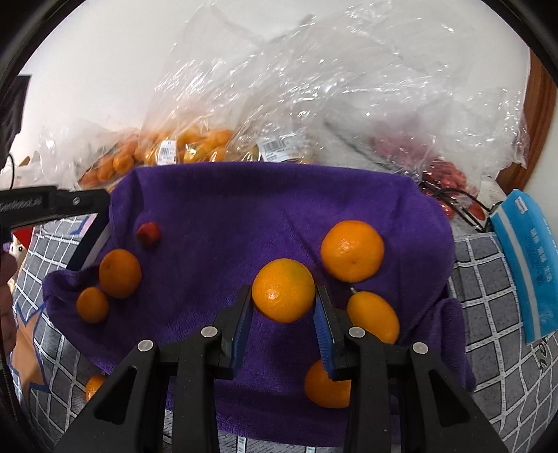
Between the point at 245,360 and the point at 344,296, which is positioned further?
the point at 344,296

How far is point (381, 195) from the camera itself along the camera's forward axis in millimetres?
178

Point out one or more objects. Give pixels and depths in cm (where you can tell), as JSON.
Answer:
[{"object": "grey checked cover", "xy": [488, 314]}, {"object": "small red fruit", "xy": [149, 234], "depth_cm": 16.6}, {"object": "orange", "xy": [283, 290], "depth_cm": 10.0}, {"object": "blue tissue pack", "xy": [527, 272]}]

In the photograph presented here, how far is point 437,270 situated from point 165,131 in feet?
1.164

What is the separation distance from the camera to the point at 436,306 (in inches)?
4.19

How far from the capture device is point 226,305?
0.470ft

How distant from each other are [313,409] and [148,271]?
0.167 meters

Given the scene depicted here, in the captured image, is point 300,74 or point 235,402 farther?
point 300,74

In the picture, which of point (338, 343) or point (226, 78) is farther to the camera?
point (226, 78)

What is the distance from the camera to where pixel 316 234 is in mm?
175

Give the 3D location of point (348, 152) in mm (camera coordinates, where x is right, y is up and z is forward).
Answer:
(69, 89, 206)

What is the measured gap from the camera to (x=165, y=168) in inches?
8.16

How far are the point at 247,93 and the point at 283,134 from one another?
0.081 m

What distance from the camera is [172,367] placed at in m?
0.062

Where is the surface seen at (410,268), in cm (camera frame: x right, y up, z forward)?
(9.6, -2.4, 14.0)

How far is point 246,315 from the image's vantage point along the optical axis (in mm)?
95

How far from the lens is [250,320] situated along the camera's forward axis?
10.1 cm

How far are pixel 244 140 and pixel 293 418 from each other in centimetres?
25.4
